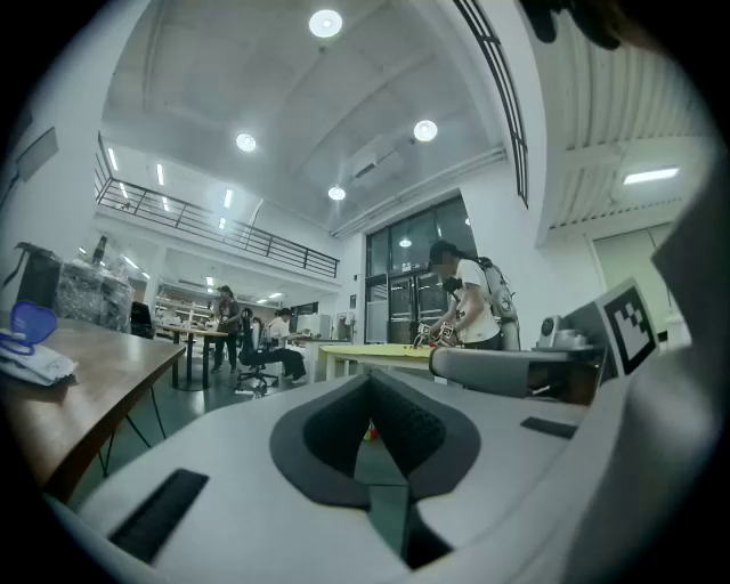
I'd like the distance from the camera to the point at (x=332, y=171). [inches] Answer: 192.9 in
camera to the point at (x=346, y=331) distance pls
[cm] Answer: 527.1 cm
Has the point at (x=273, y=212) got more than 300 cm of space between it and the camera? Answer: Yes
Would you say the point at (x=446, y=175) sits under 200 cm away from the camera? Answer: No
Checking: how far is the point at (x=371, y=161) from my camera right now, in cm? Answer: 362.9 cm
